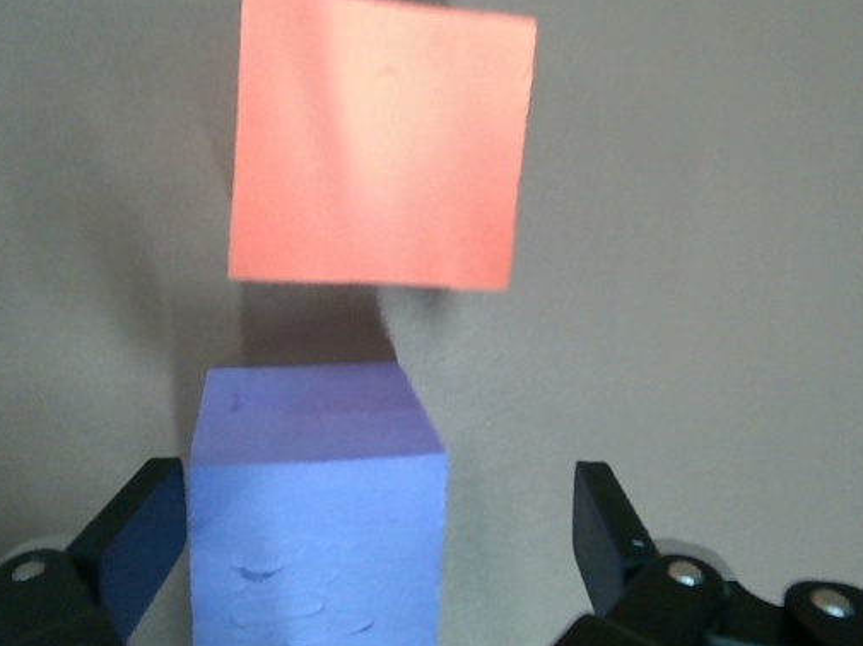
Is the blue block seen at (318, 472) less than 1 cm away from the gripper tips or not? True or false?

false

